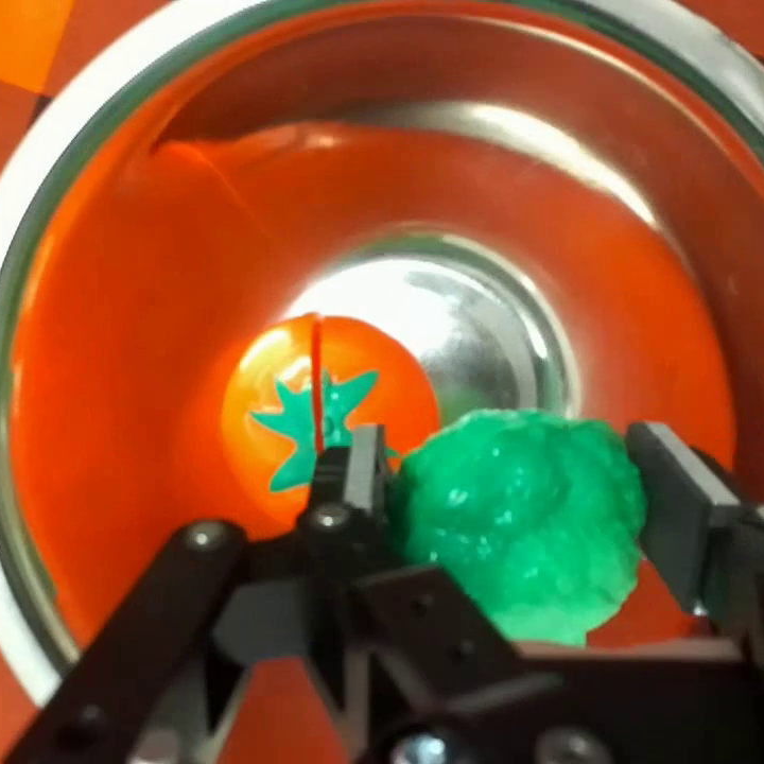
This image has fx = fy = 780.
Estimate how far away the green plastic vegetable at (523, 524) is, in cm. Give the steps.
Real size ≈ 4.5 cm
Opposite edges: (400, 512), (638, 536)
Size in the image = √((638 − 400)² + (536 − 512)²) = 239 px
Distance = focal length × real size / size in the image = 780 × 4.5 / 239 = 14.7 cm
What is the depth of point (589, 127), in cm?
18.4
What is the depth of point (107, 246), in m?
0.19
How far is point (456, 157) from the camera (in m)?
0.21
